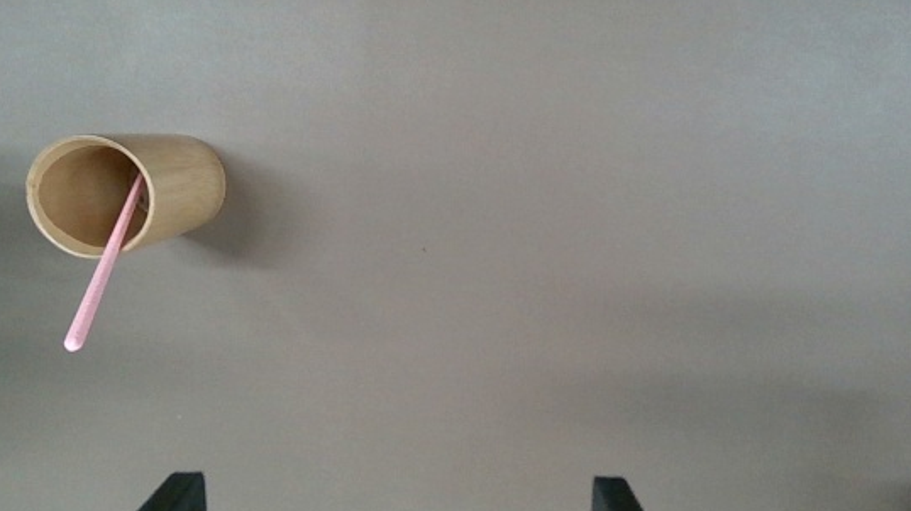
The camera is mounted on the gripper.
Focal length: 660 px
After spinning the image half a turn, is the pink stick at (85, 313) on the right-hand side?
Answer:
yes
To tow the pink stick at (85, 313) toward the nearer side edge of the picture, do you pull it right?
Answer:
no
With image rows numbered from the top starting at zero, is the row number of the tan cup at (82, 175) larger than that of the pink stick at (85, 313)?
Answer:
no
